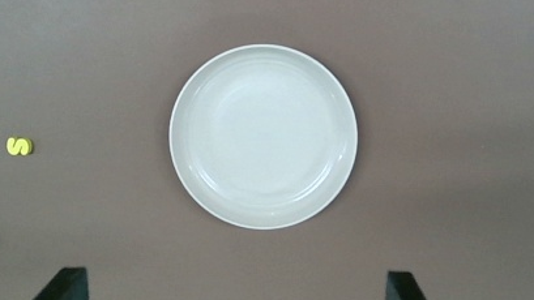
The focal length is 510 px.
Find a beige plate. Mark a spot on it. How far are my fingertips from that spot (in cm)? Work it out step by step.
Where the fingertips would meet: at (241, 282), depth ≈ 16.4 cm
Beige plate: at (261, 137), depth ≈ 55.2 cm
Forward = object depth - fingertip depth = 55.2 - 16.4 = 38.8 cm
Right of the fingertips ≈ -0.3 cm
Down from the fingertips ≈ -1.7 cm
Total distance = √(forward² + right² + down²) = √(38.8² + (-0.3)² + (-1.7)²) = 38.8 cm
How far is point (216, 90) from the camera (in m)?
0.55
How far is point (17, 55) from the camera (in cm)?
55.5
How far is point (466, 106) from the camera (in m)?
0.54
